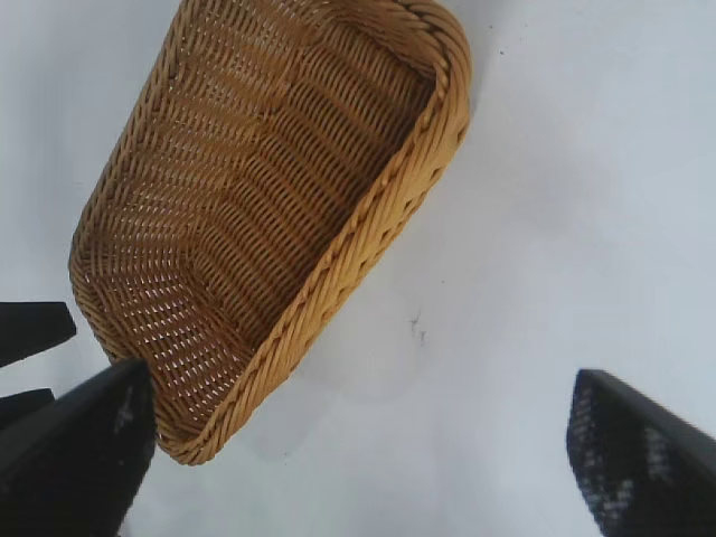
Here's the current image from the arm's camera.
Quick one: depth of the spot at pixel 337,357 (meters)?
Approximately 0.356 meters.
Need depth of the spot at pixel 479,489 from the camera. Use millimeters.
Approximately 309 millimeters.
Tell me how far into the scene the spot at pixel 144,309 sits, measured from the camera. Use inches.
Approximately 14.9 inches.
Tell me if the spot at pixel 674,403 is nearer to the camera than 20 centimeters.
No.
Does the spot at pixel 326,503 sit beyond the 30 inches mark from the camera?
No.
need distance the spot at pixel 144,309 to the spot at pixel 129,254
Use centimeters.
Approximately 4.1 centimeters.
